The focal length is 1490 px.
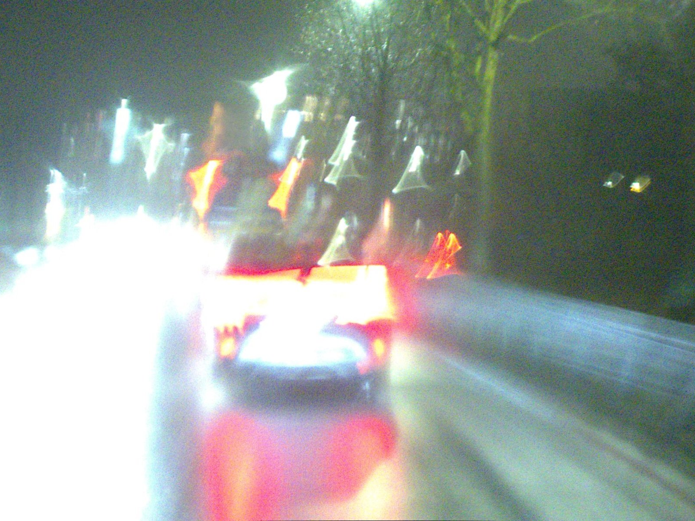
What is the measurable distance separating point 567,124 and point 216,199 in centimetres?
1306

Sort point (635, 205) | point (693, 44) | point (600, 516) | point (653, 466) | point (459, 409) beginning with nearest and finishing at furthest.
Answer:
point (600, 516) < point (653, 466) < point (459, 409) < point (693, 44) < point (635, 205)

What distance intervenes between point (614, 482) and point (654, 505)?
0.77m

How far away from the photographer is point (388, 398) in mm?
13276

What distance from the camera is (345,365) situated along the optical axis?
13.2 metres

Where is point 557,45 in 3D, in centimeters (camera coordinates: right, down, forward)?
(368, -374, 2600)

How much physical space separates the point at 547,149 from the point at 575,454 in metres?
35.7

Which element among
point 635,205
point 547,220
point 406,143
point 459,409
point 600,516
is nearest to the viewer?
point 600,516

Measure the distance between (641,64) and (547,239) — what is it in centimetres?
1610

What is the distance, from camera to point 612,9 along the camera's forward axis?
25528mm

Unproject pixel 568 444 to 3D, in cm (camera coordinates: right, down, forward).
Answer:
(164, 136, 1102)

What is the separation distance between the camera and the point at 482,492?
882cm

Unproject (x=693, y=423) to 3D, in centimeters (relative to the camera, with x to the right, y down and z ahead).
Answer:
(268, 126, 1149)

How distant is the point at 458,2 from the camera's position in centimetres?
2707

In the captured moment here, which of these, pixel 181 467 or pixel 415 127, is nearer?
pixel 181 467

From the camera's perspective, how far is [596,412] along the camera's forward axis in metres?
12.2

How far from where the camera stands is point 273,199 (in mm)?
33707

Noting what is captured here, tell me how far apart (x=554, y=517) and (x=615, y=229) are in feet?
111

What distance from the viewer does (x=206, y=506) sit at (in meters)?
8.30

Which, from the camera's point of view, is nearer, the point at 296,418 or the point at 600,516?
the point at 600,516

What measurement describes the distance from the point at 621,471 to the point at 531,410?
322 cm

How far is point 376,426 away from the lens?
1314 centimetres
